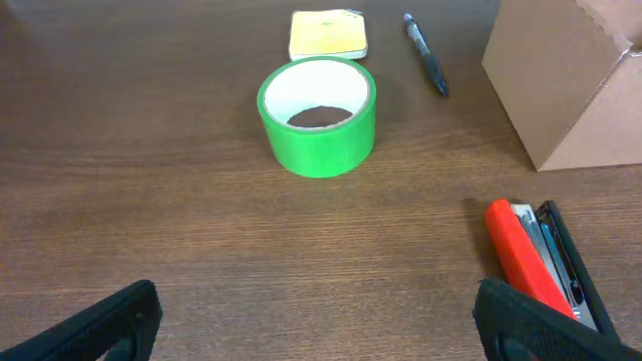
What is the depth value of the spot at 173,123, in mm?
314 millimeters or so.
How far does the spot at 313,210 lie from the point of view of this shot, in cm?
About 24.3 centimeters.
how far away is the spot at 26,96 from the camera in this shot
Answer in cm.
36.7 centimeters.
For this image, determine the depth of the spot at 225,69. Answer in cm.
It's 35.6 centimeters away.
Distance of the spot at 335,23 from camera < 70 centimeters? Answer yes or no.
Yes.
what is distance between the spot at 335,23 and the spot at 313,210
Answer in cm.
22.8 centimeters
